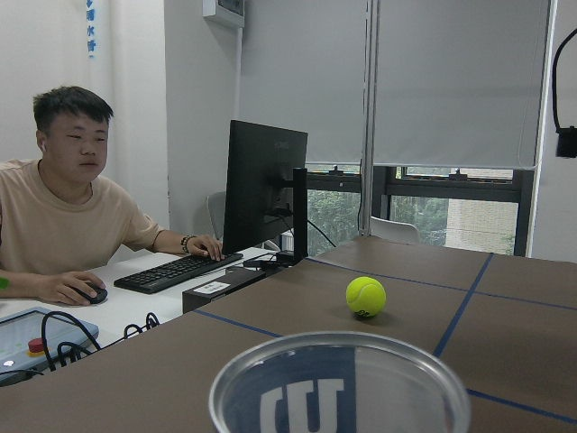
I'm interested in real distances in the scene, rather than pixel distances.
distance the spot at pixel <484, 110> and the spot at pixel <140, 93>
about 181 centimeters
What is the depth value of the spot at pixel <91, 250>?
about 131 centimeters
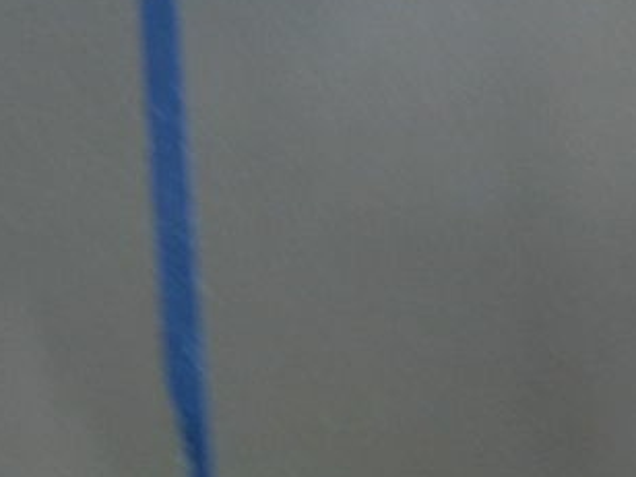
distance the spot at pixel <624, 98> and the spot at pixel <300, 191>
about 8 centimeters
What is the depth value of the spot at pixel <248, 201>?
about 23 centimeters
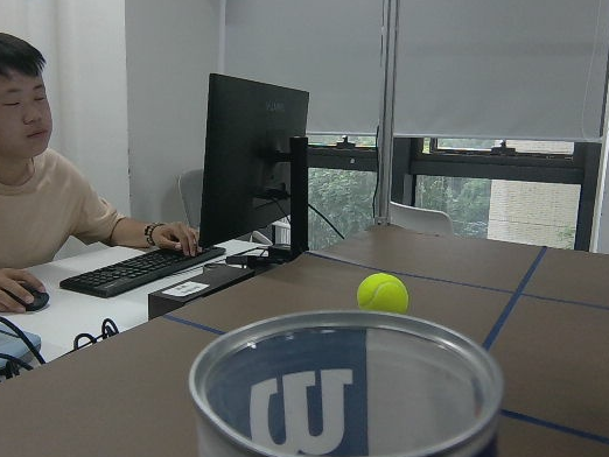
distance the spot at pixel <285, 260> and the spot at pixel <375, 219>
about 28 centimeters
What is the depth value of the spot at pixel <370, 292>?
about 73 centimeters
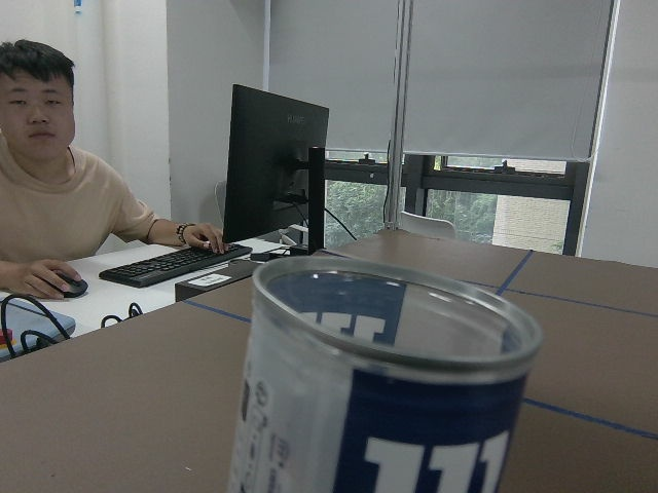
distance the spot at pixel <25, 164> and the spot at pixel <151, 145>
about 114 centimeters
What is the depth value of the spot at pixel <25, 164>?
about 115 centimeters
